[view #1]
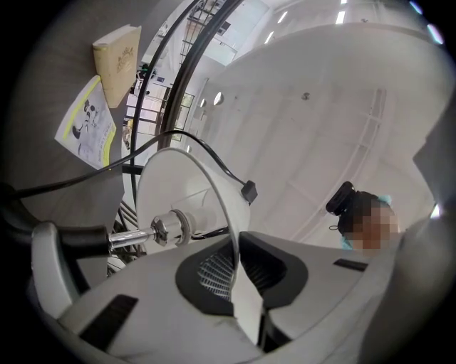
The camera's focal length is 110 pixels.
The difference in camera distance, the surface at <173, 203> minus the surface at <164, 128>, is -42 cm.
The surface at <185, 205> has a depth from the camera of 16 cm.
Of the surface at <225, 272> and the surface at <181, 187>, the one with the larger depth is the surface at <181, 187>.
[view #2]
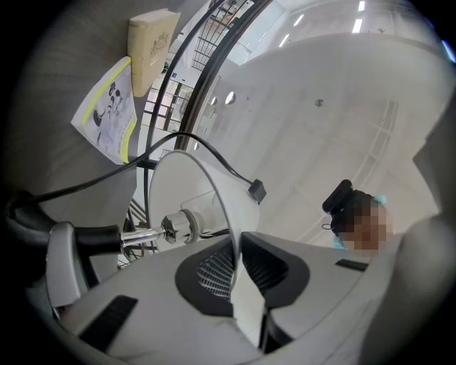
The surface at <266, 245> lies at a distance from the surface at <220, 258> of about 4 cm.
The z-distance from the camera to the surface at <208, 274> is 6 cm.
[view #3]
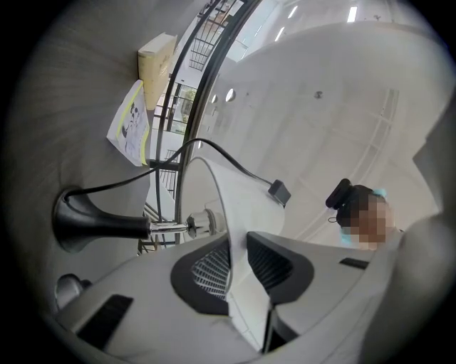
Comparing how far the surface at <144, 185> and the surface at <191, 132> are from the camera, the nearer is the surface at <144, 185>.
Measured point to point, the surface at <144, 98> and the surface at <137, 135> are 12 cm apart.
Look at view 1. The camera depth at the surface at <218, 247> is 7 cm.
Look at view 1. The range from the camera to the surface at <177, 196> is 16 cm.
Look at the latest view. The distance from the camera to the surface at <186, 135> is 70 cm.
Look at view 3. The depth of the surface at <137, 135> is 27 cm.
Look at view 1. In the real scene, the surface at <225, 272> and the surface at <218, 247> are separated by 3 cm, point to point.
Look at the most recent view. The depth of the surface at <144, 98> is 24 cm.
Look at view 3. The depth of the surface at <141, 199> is 48 cm.
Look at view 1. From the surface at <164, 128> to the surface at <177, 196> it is 66 cm.
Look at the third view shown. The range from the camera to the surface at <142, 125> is 30 cm.
